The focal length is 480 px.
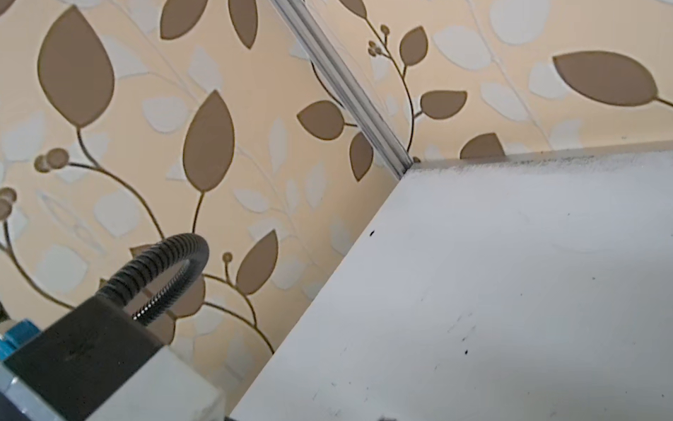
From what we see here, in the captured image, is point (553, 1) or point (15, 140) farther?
point (15, 140)

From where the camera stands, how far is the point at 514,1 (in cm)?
55.4

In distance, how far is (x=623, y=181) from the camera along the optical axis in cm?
53.5

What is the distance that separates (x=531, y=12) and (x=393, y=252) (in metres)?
0.36

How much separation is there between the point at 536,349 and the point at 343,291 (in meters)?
0.34

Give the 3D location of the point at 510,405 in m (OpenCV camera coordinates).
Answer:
(0.158, 0.164, 0.440)

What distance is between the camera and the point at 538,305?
495 millimetres

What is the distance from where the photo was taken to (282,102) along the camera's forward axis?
83.1cm

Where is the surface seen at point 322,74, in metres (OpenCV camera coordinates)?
(-0.025, -0.237, 0.869)

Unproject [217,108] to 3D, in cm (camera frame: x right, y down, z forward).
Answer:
(-19.4, -15.8, 77.0)

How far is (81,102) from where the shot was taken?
66.4cm

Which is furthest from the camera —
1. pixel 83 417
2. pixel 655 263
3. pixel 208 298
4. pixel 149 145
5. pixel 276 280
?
pixel 276 280

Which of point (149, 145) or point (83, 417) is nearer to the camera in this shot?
point (83, 417)

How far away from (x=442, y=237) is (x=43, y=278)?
1.814 feet

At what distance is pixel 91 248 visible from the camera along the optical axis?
2.225 ft

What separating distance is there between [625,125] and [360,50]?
1.354 feet

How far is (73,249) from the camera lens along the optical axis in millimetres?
666

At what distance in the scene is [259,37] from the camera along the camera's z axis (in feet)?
2.64

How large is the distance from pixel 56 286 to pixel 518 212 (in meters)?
0.63

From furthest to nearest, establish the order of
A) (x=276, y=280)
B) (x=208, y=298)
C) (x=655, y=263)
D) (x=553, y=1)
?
(x=276, y=280)
(x=208, y=298)
(x=553, y=1)
(x=655, y=263)

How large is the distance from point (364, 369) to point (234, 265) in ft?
0.98

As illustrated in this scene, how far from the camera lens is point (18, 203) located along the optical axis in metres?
0.63

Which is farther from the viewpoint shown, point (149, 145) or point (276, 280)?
point (276, 280)
